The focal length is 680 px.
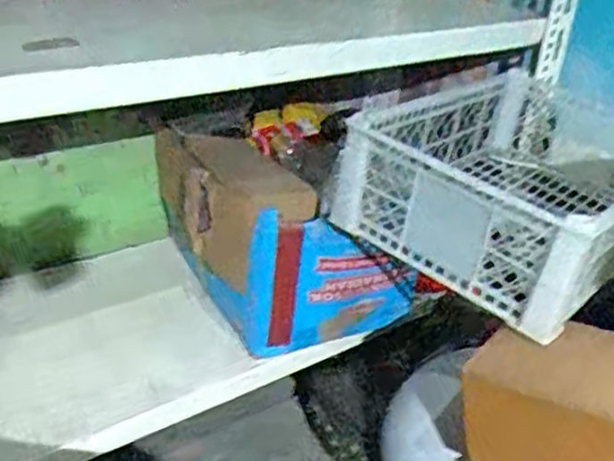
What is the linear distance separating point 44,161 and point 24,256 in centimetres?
18.8

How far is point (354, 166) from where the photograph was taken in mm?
794

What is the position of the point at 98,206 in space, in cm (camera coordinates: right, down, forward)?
(-34.5, -3.9, 113.9)

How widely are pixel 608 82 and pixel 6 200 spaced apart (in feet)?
3.06

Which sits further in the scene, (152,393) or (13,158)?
(13,158)

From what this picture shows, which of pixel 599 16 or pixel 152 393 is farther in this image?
pixel 599 16

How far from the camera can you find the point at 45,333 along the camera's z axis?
974 mm

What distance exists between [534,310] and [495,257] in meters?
0.08

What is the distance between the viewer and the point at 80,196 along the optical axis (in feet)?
3.63

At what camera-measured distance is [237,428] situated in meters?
1.05

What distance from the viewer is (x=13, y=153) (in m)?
1.00

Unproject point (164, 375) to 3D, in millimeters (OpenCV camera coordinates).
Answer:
(-197, 200, 952)

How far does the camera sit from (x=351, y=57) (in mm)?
863

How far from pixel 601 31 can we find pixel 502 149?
0.23m

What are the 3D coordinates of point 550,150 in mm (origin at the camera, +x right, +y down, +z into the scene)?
(380, -124, 1061)

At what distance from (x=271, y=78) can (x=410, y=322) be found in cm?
50.4

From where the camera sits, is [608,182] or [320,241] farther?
[608,182]

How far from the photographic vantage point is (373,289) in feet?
3.28

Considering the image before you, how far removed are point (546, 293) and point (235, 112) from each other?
0.55 m

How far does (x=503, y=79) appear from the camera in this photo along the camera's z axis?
1069 millimetres

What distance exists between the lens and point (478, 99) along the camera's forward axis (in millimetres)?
1001
